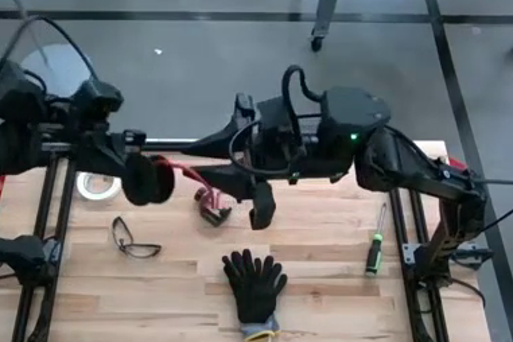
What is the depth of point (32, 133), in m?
0.525
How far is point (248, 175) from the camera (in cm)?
50.1
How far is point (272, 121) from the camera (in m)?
0.463
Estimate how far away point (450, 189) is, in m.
0.589
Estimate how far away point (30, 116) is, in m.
0.591
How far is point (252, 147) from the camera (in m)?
0.522
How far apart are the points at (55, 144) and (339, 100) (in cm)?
35.2
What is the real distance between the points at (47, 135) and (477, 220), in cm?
62.5
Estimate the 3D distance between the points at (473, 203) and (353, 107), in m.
0.293
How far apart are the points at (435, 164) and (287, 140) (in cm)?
25.6
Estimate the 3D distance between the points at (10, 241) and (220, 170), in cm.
59.3
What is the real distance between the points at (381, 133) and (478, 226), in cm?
25.1
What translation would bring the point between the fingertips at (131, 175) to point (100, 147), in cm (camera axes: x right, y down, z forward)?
-4.2, -3.8, 0.1
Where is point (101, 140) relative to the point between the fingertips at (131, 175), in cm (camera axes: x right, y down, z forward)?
-4.1, -4.8, 0.7
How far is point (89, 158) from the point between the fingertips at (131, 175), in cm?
6.7
